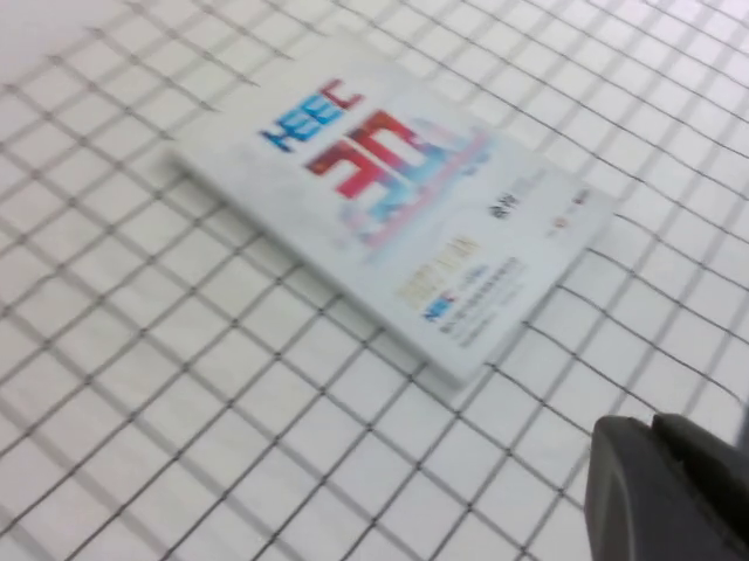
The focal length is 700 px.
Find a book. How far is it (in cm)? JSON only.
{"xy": [438, 222], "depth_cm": 55.7}
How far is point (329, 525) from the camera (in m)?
0.439
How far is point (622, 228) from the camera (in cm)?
59.2
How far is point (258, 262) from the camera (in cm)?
53.2
